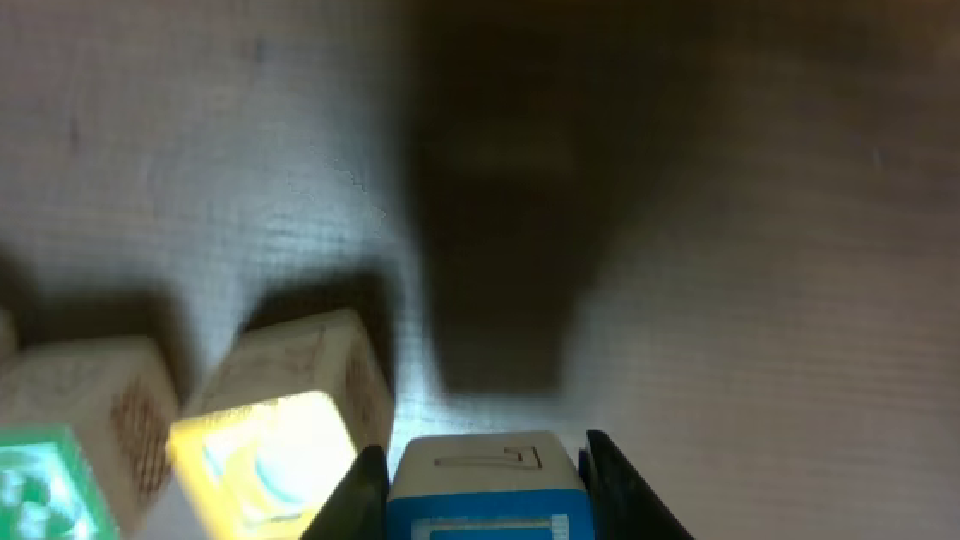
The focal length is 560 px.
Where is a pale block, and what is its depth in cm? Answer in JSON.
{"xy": [489, 532], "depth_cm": 7.4}
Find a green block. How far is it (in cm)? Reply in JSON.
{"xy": [18, 506], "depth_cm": 9.7}
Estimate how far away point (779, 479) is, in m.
0.137
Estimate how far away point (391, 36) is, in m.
0.096
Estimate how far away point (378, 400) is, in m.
0.116
